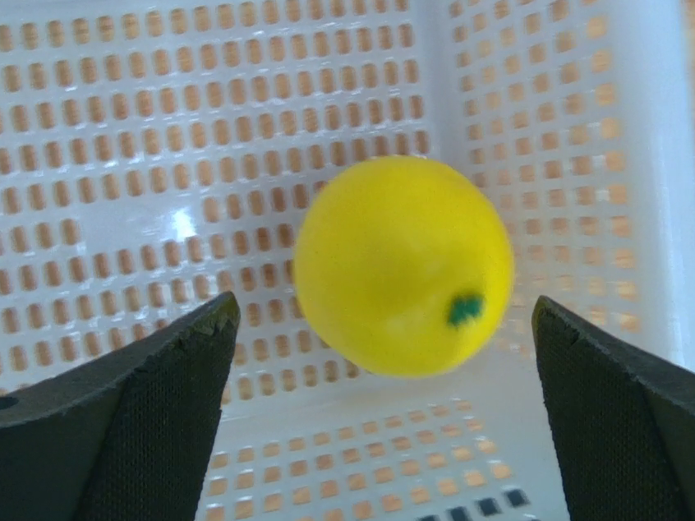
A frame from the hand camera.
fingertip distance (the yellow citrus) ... 2.1 cm
